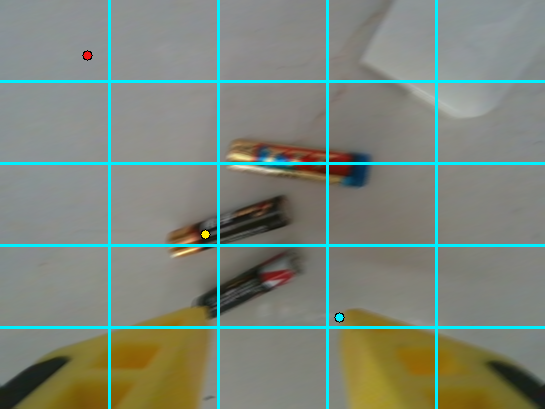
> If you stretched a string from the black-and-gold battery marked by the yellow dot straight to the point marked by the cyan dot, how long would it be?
Somewhere around 2.2 inches.
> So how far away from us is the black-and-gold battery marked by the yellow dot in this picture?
About 4.4 inches from the camera.
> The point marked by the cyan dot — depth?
About 4.7 inches.
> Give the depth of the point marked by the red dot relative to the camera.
4.5 inches.
